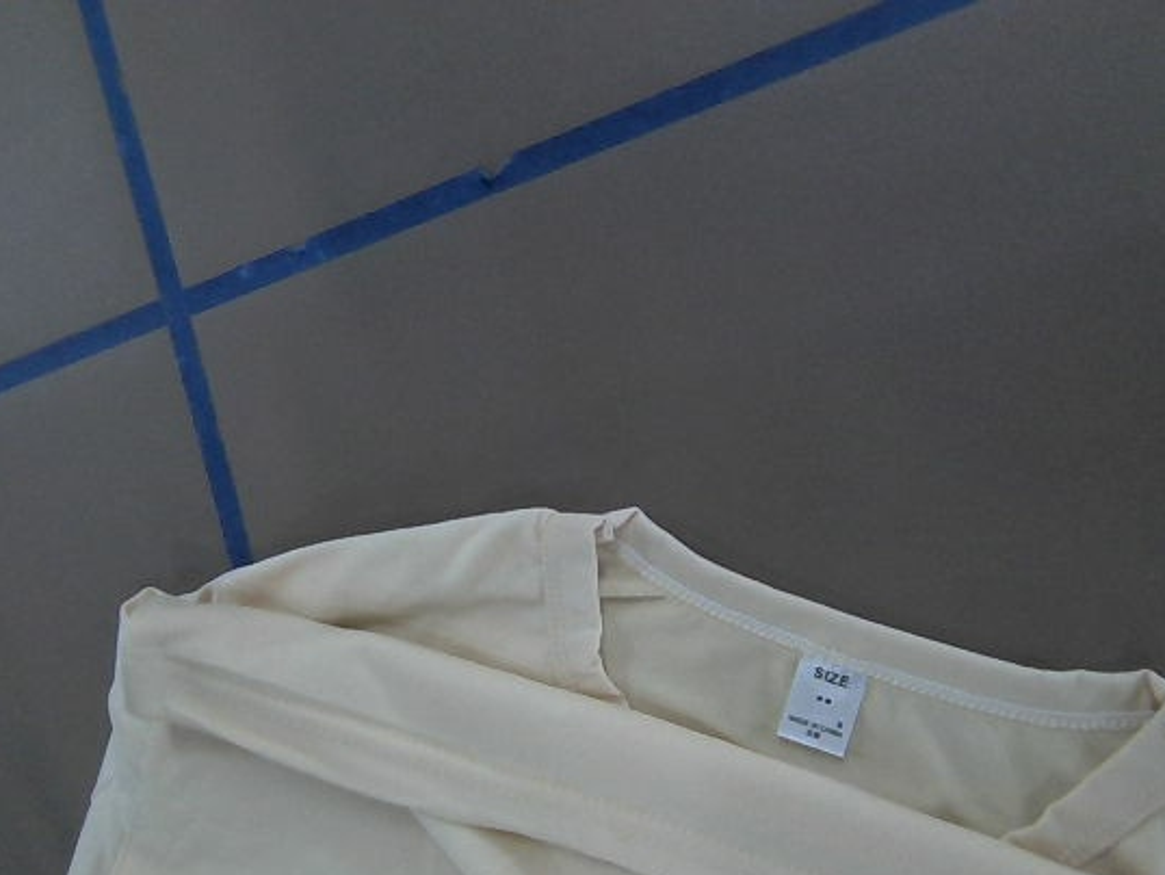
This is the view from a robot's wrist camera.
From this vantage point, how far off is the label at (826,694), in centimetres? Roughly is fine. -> around 30 cm
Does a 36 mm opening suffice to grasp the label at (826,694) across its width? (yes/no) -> yes
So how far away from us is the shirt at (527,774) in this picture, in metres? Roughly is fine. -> around 0.32 m
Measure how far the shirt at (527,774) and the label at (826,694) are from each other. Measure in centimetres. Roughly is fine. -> around 10 cm
